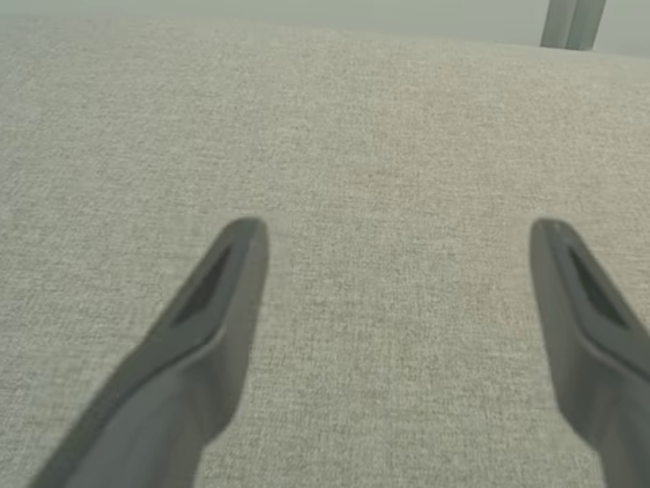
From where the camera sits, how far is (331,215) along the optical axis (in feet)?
0.933

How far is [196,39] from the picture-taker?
1.379 ft

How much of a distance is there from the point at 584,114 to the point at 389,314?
0.194 metres

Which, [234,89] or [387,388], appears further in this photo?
[234,89]

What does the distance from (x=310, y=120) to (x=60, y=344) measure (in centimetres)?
16.9

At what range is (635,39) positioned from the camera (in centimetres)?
73.1

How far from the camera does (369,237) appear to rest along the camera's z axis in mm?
274

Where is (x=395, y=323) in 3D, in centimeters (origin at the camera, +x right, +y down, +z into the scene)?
(2.6, 2.9, 24.1)

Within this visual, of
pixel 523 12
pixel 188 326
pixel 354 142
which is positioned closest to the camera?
pixel 188 326

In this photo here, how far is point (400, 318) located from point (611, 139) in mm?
176

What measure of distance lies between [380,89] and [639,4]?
0.494 metres

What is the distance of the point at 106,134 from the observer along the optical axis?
1.082ft

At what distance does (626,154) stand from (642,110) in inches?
2.23

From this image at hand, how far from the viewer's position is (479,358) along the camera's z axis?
9.04 inches

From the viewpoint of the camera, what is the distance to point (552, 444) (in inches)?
8.17

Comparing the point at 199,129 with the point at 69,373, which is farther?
the point at 199,129

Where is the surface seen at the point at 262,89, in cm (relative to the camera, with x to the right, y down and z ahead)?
(-3.4, -8.6, 37.0)

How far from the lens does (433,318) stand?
24.3 centimetres

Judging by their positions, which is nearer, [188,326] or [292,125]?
[188,326]

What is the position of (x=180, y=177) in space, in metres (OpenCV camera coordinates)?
(-0.064, -0.030, 0.302)

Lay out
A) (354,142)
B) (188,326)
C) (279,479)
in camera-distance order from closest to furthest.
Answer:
(188,326) < (279,479) < (354,142)

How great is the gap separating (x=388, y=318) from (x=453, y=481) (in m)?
0.063

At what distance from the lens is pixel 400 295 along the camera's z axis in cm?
25.1
